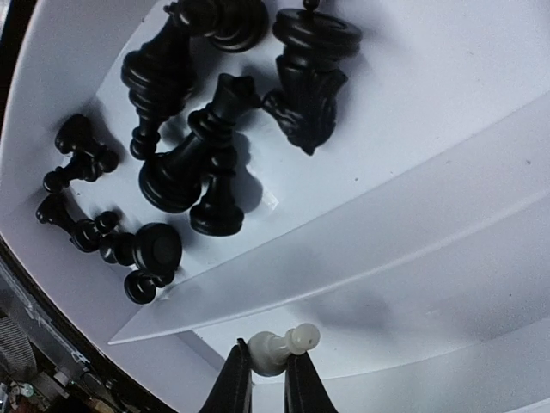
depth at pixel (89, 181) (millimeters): 99
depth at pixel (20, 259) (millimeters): 101
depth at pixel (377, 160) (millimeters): 67
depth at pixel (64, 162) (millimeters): 107
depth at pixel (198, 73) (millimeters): 70
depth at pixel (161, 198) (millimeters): 76
